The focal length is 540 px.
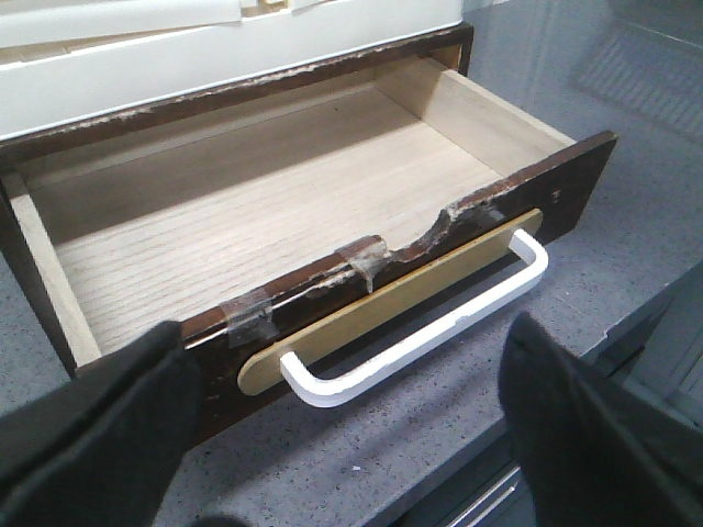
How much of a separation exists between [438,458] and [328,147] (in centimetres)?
24.3

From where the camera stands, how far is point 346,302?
0.254m

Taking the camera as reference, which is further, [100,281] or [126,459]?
[100,281]

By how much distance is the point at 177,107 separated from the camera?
0.306 metres

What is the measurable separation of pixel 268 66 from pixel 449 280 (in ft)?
0.557

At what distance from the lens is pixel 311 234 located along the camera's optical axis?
0.352 meters

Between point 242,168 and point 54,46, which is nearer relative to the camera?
point 54,46

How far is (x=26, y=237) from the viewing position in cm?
26.9

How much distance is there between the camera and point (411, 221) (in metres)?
0.365

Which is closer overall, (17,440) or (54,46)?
(17,440)

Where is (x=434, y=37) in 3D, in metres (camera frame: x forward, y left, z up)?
(0.387, -0.059, 0.144)

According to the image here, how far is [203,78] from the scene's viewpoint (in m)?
0.312

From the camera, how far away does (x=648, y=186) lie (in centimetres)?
60.0

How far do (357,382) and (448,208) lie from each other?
0.098 metres

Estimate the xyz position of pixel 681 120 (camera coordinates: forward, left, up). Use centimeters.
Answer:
(70.6, -42.8, 15.5)

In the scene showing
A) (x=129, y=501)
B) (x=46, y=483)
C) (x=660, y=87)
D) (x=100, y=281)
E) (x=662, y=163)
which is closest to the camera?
(x=46, y=483)

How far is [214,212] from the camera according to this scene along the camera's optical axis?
0.368 meters

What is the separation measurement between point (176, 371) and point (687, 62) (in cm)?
97.4

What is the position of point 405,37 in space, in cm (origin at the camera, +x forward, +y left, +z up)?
(37.8, -3.7, 14.1)

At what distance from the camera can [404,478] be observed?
358 mm

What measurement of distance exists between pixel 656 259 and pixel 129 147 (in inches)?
18.63

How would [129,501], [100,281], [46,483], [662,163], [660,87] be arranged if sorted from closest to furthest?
[46,483]
[129,501]
[100,281]
[662,163]
[660,87]

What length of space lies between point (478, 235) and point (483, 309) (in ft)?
0.142
